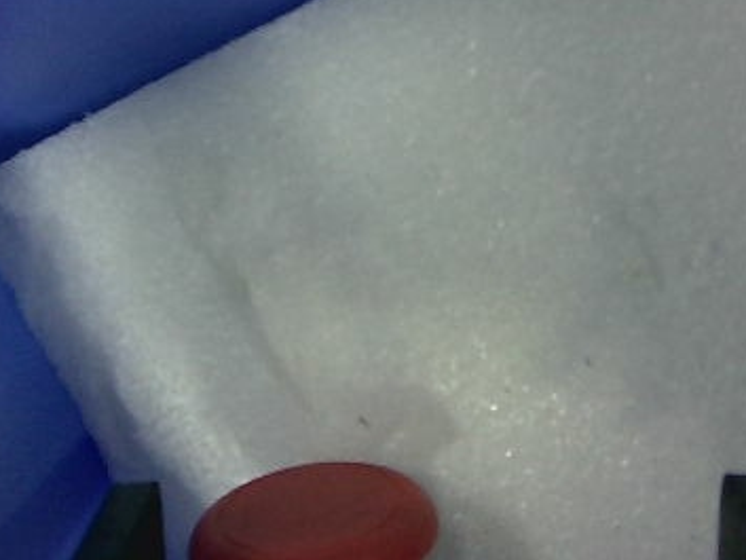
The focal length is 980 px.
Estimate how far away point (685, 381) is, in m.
0.158
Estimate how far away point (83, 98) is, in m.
0.164
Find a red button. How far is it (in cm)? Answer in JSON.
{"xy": [313, 537], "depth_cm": 14.1}
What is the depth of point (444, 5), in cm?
15.5
